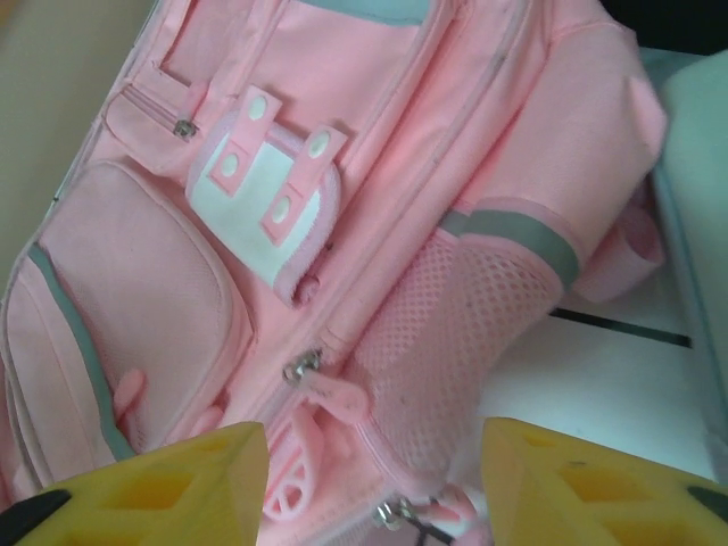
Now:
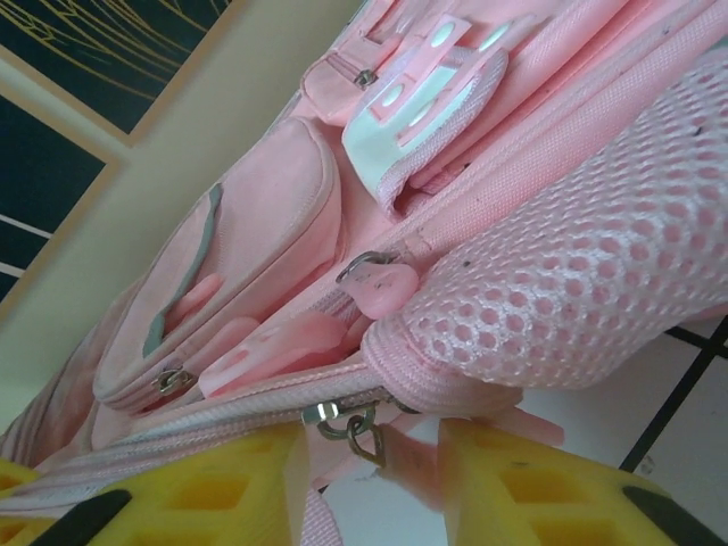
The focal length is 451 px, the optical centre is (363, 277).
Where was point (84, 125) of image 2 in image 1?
out of view
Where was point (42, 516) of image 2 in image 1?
out of view
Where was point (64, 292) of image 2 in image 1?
out of view
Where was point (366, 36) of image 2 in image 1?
[161, 68]
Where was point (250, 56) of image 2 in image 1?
[23, 90]
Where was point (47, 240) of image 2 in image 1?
out of view
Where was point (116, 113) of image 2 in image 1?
out of view
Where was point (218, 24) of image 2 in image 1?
out of view
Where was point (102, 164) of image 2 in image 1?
out of view
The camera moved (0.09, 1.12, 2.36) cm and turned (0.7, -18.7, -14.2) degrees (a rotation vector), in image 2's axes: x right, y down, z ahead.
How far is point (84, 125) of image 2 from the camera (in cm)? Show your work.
Match in image 1: out of view, so can't triangulate
Depth by eye ~ 50.3 cm
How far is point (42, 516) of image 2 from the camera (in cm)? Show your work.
Match in image 1: out of view, so can't triangulate
Depth by eye ~ 11.6 cm
